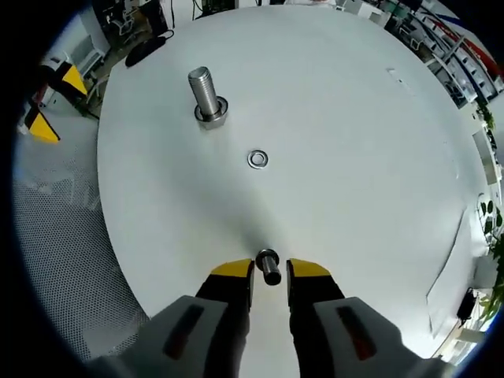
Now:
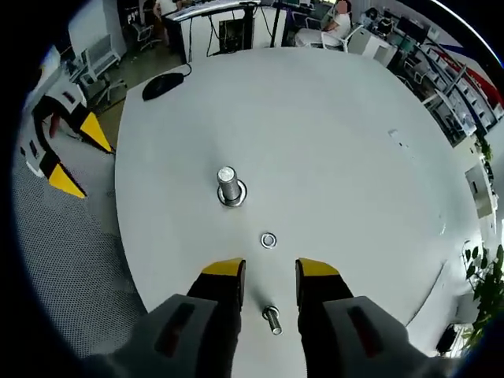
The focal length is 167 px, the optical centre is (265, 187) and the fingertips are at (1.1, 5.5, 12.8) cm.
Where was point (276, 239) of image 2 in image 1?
[268, 157]
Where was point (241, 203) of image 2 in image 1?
[222, 119]
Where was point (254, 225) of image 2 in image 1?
[240, 144]
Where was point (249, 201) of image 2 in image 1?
[232, 120]
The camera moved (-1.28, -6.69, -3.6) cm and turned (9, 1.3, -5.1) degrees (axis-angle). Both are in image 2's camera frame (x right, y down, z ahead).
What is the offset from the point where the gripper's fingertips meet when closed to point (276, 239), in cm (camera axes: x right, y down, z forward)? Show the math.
In image 1: (268, 157)
Lens distortion: small
With the camera's turn undone = (268, 157) rotated by (-9, -1.3, 5.1) degrees = (266, 184)
Parallax in y = 184 - 239 = -55 px
Pixels from centre = 184 - 187 = -3 px
Depth = (focal length * move down - pixels from centre * move ahead) / parallax = (167 * (-6.69) - (-3) * (-3.6)) / (-55) = (-1117.23 - 10.8) / (-55) = -1128.03 / (-55) = 20.5 cm
Right of the camera ~ 1.5 cm
Down from the camera ~ 6.6 cm
Offset = (right, down, depth) - fingertips = (1.5, 6.6, 20.5) - (1.1, 5.5, 12.8) = (0.4, 1.1, 7.7) cm
Would closing now pinch that exact spot? no
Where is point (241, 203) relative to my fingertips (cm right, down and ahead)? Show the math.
In image 1: (222, 119)
Lens distortion: too large to triangulate
Depth ~ 20.4 cm
Right of the camera = (x - centre x) * depth / focal length = (241 - 265) * 20.4 / 167 = -2.9 cm
Down from the camera = (y - centre y) * depth / focal length = (203 - 187) * 20.4 / 167 = 2.0 cm
Offset = (right, down, depth) - fingertips = (-2.9, 2.0, 20.4) - (1.1, 5.5, 12.8) = (-4.0, -3.5, 7.6) cm
Would closing now pinch that exact spot? no
